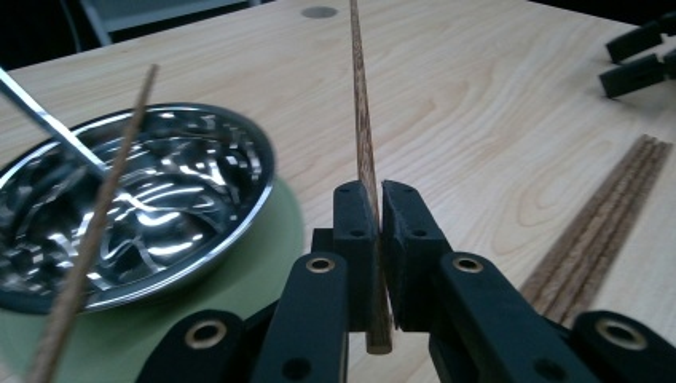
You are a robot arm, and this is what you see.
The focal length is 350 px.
**Need to know the nearer one: the spot at pixel (275, 278) or the spot at pixel (603, 208).**
The spot at pixel (275, 278)

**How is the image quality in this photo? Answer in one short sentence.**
The picture is somewhat soft and grainy, with bright reflections on the shiny metal bowl.

**From this vantage point, how far off is the green mat at (263, 270)?**
0.224 m

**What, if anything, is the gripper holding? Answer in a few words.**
A thin brown wooden stick, like a chopstick

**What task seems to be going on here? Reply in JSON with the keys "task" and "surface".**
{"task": "picking up or placing chopsticks to set a table", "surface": "light wooden table"}

**Which has the larger depth value, the spot at pixel (436, 251) or the spot at pixel (541, 300)?**
The spot at pixel (541, 300)

